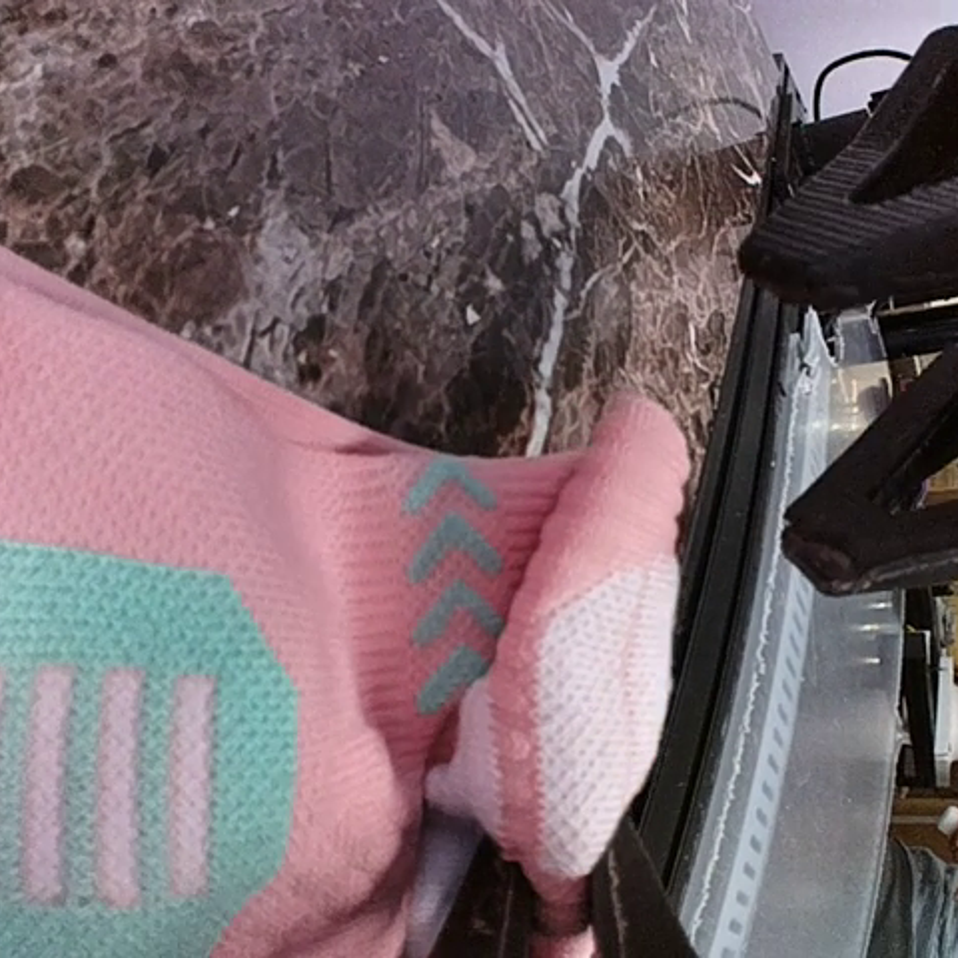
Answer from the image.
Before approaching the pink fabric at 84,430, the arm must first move 4.6 cm to the left and 6.6 cm up.
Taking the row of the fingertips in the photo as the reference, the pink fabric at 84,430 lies above it.
